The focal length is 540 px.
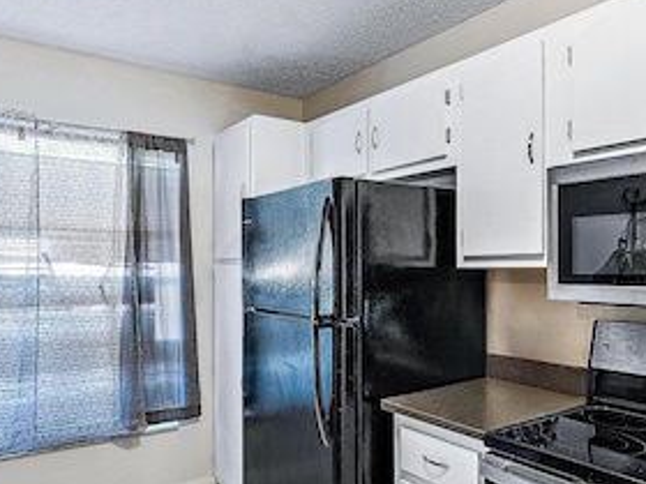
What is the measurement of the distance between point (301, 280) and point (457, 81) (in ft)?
3.12

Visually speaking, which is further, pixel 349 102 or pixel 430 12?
pixel 349 102

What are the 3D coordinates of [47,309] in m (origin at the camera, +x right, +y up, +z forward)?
(-1.36, -0.34, 2.49)

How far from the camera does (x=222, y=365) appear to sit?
2.93 m

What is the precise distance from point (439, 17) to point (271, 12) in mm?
751

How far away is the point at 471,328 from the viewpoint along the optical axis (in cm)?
230

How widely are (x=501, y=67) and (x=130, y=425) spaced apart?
234 cm

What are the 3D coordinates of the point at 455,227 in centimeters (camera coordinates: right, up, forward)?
(49, 5, 218)

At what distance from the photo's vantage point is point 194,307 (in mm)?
2980

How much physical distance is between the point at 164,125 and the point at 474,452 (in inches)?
90.3

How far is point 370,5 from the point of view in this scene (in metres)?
2.42

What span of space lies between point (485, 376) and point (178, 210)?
1.75 metres

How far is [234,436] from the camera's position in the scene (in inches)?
113

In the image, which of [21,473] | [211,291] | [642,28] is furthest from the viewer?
[211,291]

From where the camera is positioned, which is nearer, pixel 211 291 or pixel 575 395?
pixel 575 395

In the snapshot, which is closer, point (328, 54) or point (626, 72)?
point (626, 72)

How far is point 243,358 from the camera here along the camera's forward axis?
248 centimetres

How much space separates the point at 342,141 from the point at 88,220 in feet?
4.36

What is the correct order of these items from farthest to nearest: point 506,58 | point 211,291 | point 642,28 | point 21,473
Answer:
point 211,291 → point 21,473 → point 506,58 → point 642,28

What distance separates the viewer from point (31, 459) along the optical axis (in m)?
2.46

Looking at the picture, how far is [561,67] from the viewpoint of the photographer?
6.08ft

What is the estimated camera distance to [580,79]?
5.92ft

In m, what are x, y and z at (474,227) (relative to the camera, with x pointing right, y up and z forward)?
(0.53, 0.04, 2.07)
